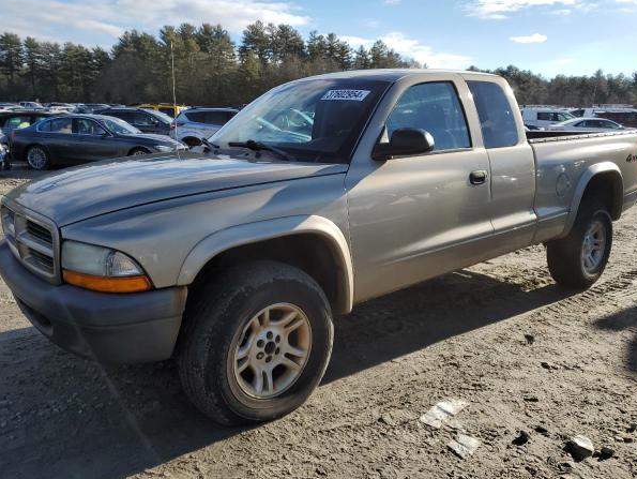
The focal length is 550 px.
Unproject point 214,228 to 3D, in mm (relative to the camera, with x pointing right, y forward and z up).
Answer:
(-489, 2611, 51)

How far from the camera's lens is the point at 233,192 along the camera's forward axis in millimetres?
2782

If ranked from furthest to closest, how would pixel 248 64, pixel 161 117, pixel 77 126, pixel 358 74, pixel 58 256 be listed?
pixel 248 64 → pixel 161 117 → pixel 77 126 → pixel 358 74 → pixel 58 256

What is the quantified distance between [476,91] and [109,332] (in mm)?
3167

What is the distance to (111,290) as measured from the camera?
2.47 metres

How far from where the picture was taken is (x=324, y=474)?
2577mm

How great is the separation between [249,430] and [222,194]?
1.26 metres

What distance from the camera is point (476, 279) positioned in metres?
5.57

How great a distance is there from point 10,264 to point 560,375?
3.40 metres

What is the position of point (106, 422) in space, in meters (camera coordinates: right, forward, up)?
(-1.14, 2.98, -0.98)

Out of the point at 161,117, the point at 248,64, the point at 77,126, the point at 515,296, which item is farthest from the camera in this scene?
the point at 248,64

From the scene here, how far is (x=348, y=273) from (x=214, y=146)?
1530 millimetres

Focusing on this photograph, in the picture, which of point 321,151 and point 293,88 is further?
point 293,88

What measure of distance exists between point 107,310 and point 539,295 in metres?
4.06

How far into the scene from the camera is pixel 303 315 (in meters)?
2.99

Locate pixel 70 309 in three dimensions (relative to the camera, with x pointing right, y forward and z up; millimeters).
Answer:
(-1105, 2475, -309)

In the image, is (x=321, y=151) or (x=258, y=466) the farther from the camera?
(x=321, y=151)

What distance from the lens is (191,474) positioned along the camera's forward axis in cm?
258

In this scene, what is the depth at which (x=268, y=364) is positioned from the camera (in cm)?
296

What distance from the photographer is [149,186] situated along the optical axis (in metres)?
2.77

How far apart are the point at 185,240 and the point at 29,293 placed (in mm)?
857

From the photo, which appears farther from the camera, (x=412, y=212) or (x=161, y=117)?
(x=161, y=117)

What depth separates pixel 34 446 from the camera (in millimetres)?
2758
